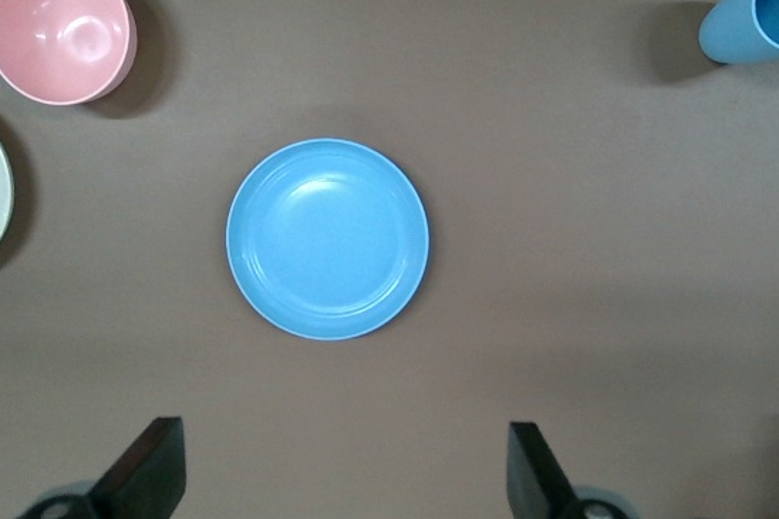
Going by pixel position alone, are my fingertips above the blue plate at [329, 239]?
No.
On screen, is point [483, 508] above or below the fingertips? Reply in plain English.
Point [483, 508] appears below the fingertips in the 2D image.
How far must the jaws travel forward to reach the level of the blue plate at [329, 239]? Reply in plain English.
39.7 cm.
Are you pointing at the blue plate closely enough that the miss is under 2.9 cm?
no
